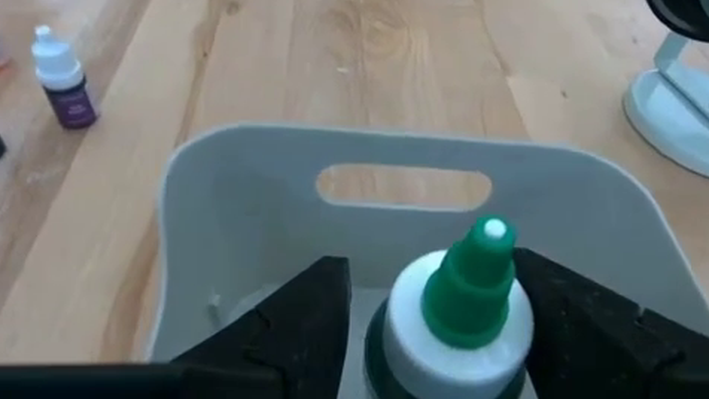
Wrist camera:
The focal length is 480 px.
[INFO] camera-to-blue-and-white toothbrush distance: no blue-and-white toothbrush in view
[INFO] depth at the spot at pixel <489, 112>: 28.5 cm
